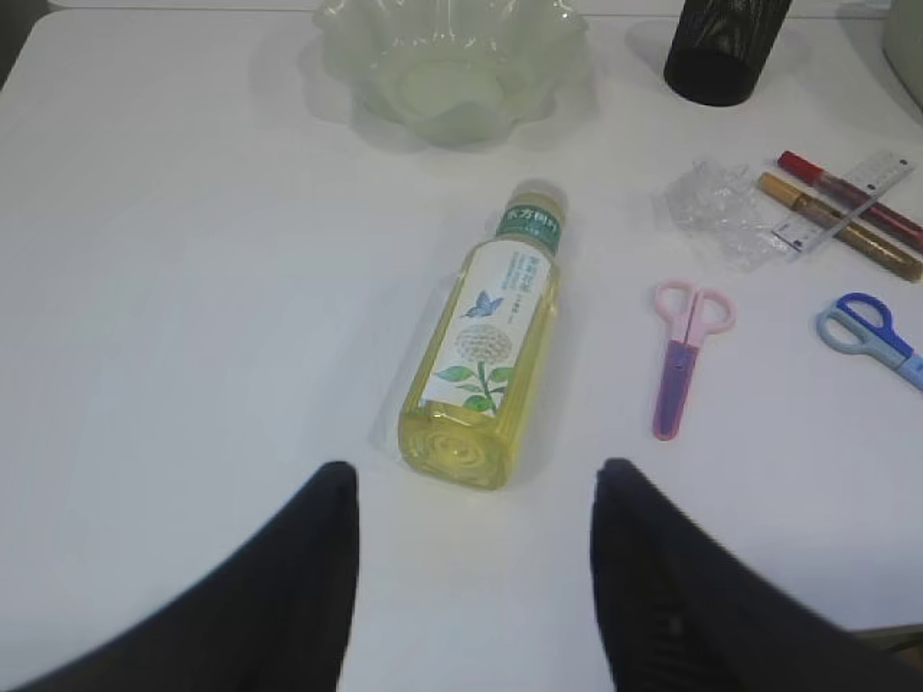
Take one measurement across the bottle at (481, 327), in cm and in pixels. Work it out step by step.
True size: about 5.7 cm
Edge pixels: (442, 316), (546, 345)
Apparent size = sqrt((546 - 442)^2 + (345 - 316)^2) = 108 px
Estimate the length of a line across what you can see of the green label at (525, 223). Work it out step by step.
True size: about 3.7 cm
Edge pixels: (504, 217), (560, 234)
Apparent size = sqrt((560 - 504)^2 + (234 - 217)^2) = 59 px
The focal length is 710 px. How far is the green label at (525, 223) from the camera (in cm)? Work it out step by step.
Distance from the camera = focal length * true size / apparent size = 710 * 3.7 / 59 = 44.5 cm
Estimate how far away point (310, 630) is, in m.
0.089
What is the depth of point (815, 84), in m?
0.644
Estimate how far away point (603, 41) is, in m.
0.664
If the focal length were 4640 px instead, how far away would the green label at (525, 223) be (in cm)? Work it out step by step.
Distance from the camera = focal length * true size / apparent size = 4640 * 3.7 / 59 = 291.0 cm
